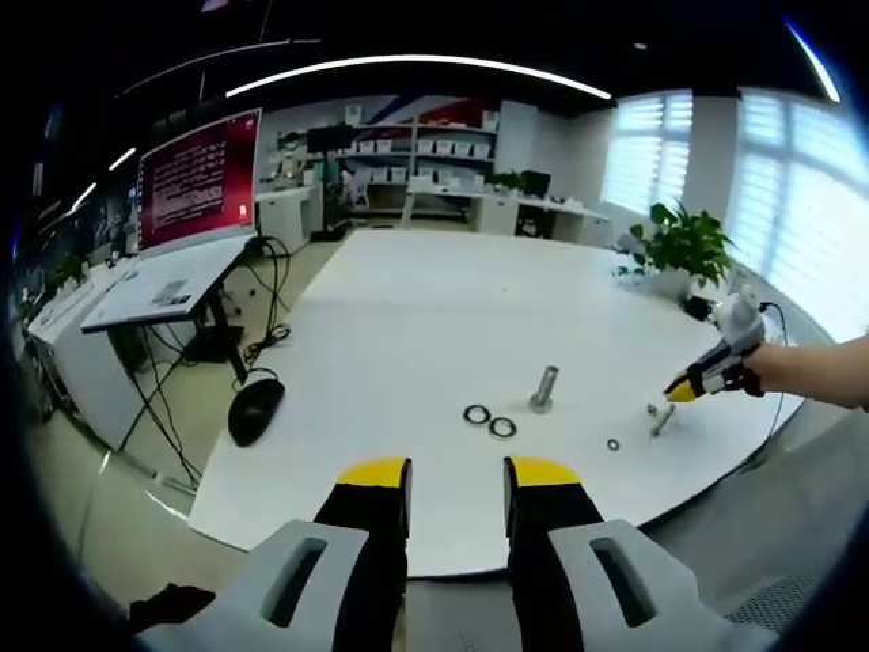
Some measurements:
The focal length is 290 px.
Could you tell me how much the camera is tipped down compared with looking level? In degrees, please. Approx. 32°.
